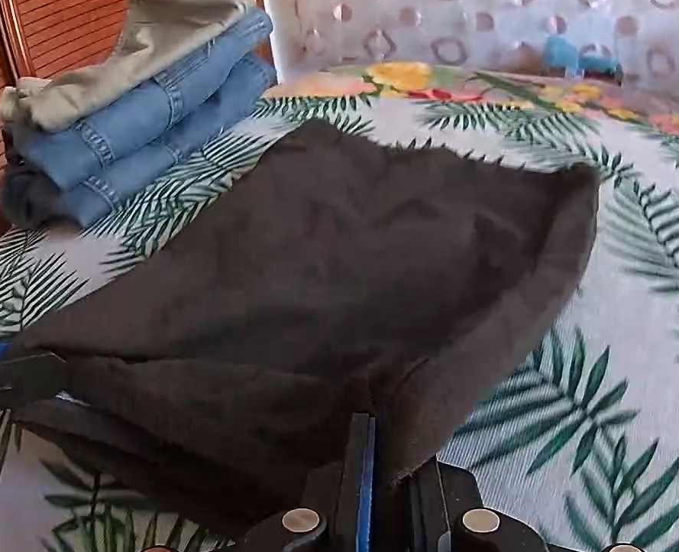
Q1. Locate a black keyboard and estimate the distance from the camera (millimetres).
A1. There isn't a black keyboard in this view.

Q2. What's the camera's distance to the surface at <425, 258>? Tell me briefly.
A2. Maybe 230 mm.

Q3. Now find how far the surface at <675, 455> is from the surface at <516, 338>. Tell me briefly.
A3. Roughly 77 mm.

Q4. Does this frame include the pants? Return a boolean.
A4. true

